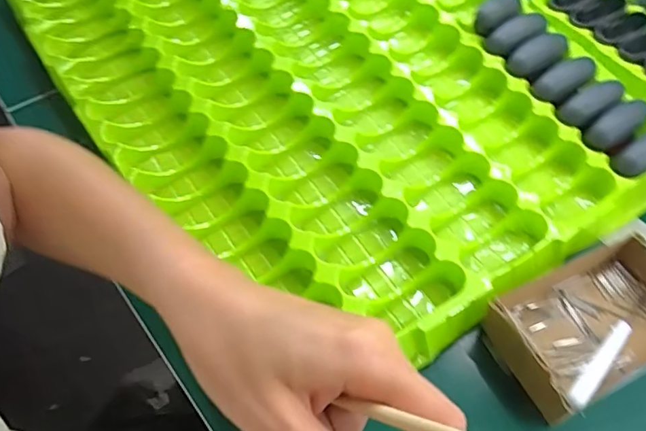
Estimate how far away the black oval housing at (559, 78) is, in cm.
40.9
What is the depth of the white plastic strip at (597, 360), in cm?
29.2
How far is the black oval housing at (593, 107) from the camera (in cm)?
40.1
